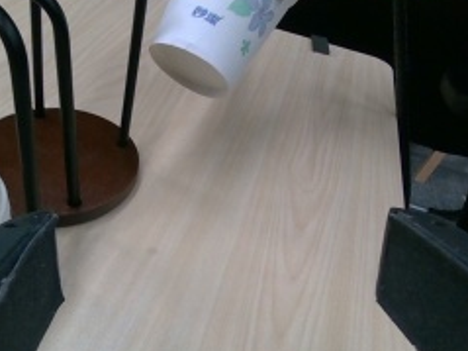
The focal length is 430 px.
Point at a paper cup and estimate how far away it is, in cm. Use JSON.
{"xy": [226, 10], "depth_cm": 22.0}
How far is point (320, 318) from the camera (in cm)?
22.6
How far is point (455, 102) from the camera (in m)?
0.36
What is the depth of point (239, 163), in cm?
31.3
